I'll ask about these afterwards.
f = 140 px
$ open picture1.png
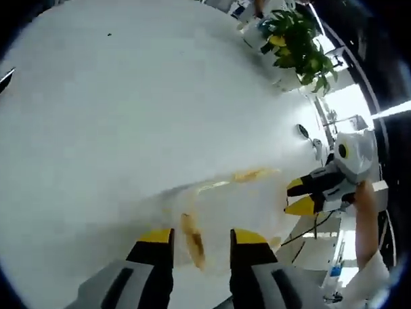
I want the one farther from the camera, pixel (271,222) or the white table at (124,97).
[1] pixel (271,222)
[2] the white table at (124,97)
1
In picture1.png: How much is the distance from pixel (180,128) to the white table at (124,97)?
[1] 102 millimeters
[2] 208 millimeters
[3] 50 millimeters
1
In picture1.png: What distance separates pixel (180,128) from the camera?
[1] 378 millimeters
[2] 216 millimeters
2
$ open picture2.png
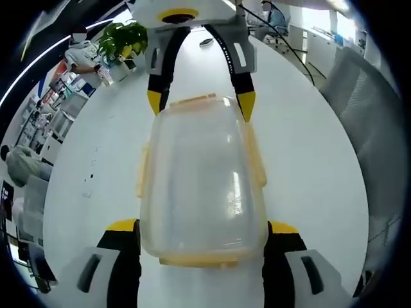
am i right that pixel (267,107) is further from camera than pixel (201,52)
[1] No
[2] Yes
1
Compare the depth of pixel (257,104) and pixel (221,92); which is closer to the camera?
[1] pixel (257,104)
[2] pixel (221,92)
1
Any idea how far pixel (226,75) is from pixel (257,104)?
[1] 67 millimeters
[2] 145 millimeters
2
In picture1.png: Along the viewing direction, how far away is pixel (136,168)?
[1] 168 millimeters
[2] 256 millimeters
1
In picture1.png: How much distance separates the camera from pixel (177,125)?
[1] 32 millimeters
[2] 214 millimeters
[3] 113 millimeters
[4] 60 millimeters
2
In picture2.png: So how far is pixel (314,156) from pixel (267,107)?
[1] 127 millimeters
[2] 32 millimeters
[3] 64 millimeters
1
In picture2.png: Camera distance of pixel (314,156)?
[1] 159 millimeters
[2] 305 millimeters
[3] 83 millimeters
1
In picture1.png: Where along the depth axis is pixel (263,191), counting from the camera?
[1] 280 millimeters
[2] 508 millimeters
1
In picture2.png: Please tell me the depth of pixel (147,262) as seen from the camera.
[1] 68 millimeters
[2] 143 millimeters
2
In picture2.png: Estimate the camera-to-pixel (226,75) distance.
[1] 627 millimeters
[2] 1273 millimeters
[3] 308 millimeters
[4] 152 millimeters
3
